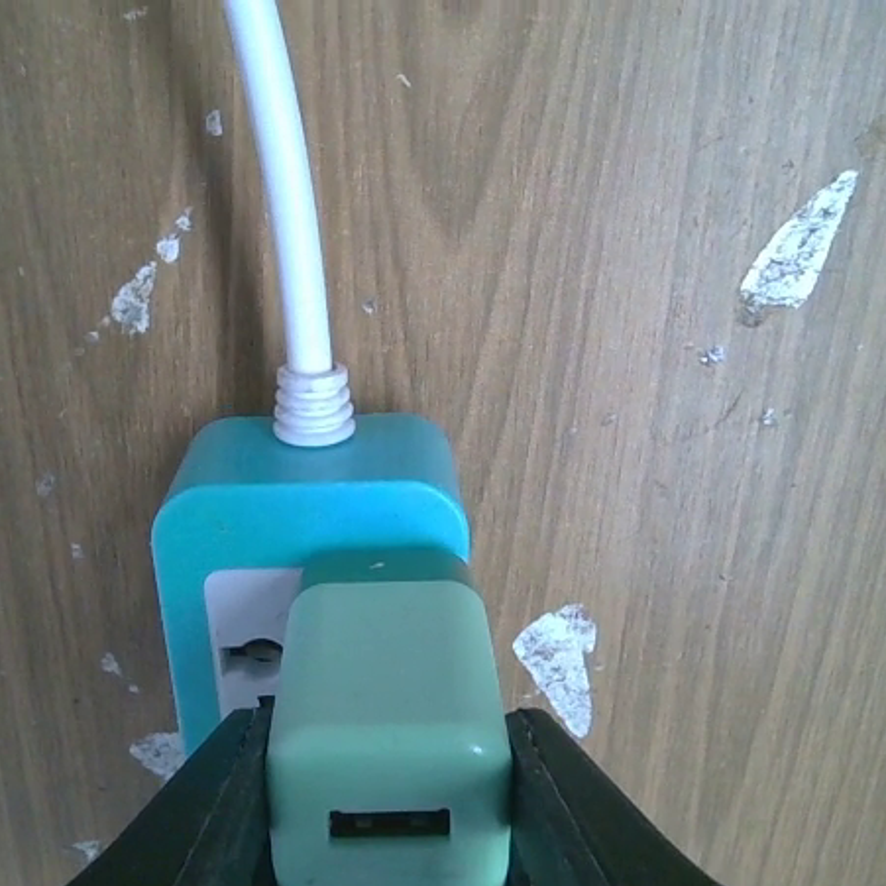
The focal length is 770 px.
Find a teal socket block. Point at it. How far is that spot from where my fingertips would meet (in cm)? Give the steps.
Where the fingertips would meet: pixel (392, 756), depth ≈ 9.5 cm
Teal socket block: pixel (256, 501), depth ≈ 11.4 cm
Ahead = object depth - fingertip depth = 11.4 - 9.5 = 1.9 cm
Right of the fingertips ≈ -2.0 cm
Down from the fingertips ≈ -3.1 cm
Total distance = √(ahead² + right² + down²) = √(1.9² + (-2.0)² + (-3.1)²) = 4.1 cm
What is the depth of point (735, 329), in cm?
14.9
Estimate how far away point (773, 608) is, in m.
0.169
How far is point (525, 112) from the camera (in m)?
0.136
